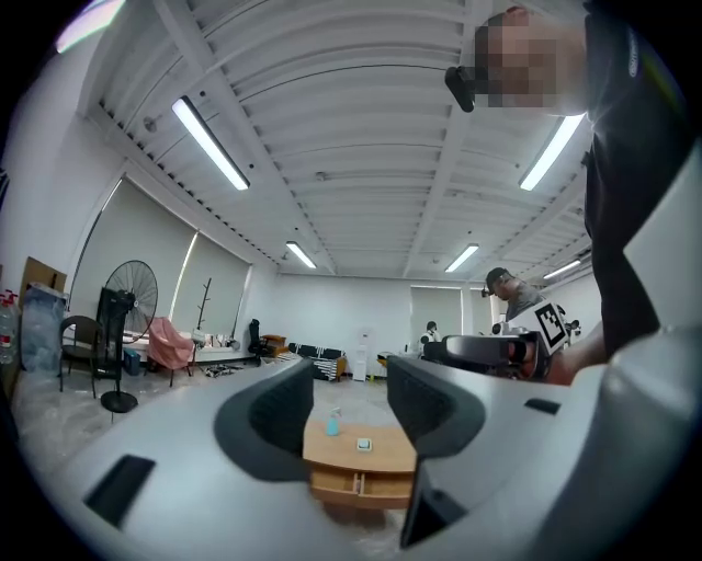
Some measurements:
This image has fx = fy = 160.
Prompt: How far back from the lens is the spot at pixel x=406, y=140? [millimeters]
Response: Approximately 1269 millimeters.

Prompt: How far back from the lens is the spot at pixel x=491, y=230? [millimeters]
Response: Approximately 2266 millimeters.

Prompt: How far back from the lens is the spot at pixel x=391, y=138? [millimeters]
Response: Approximately 1271 millimeters.

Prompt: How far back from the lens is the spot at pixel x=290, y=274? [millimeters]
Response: Approximately 4886 millimeters.

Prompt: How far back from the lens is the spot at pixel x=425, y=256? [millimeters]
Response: Approximately 3512 millimeters.

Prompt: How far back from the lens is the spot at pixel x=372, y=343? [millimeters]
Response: Approximately 4013 millimeters.

